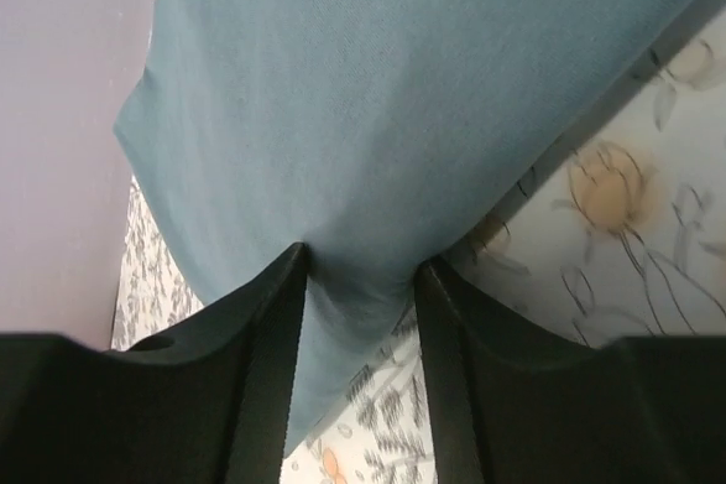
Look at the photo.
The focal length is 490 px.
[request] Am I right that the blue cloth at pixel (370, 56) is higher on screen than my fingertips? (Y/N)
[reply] Y
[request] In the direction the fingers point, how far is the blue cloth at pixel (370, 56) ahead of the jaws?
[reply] 3.6 centimetres
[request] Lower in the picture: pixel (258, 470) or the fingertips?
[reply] pixel (258, 470)
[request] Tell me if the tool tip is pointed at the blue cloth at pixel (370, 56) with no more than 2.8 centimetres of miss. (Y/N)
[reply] N
